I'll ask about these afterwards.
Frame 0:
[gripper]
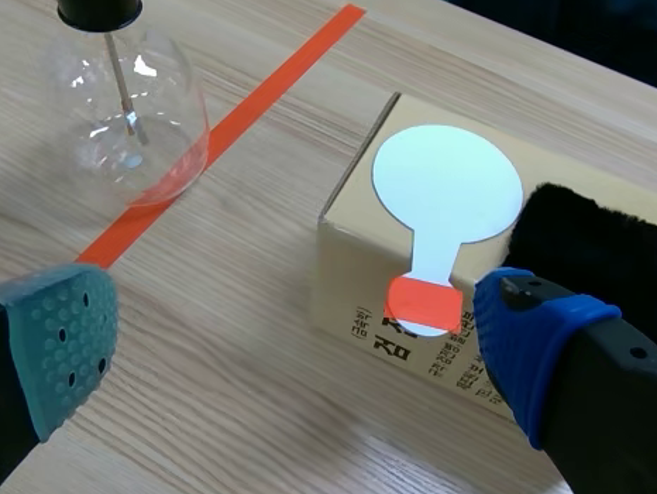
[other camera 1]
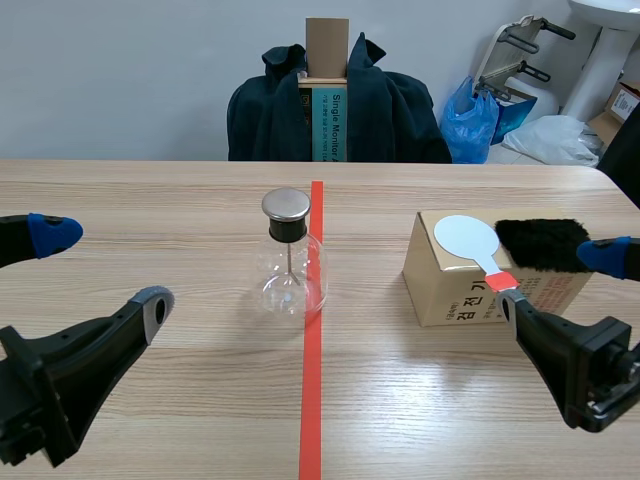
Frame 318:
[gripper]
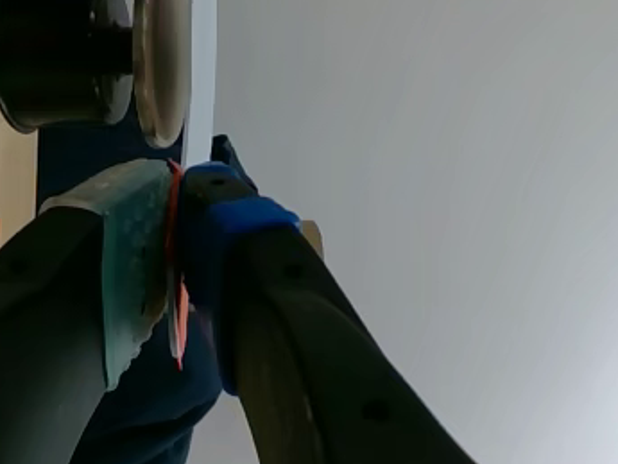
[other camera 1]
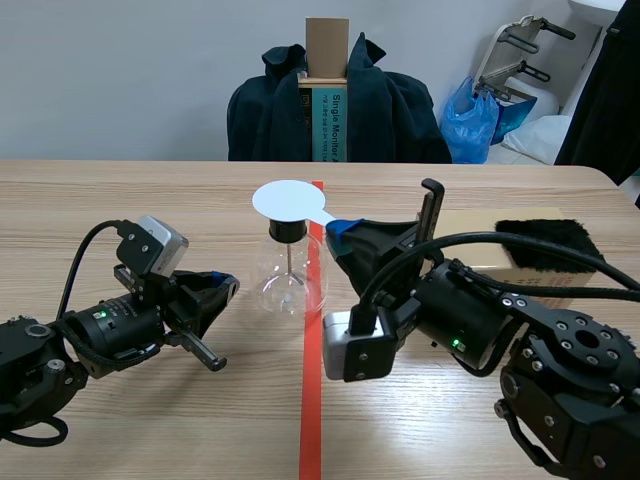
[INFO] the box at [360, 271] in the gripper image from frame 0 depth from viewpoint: 25 cm
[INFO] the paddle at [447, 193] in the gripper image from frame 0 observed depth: 26 cm
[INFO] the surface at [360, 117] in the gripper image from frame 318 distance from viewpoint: 105 cm
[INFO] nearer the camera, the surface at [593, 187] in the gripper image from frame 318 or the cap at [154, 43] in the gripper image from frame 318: the cap at [154, 43] in the gripper image from frame 318
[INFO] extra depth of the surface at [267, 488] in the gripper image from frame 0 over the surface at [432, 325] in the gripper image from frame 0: 6 cm
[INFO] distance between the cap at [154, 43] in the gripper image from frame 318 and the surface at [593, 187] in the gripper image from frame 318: 110 cm
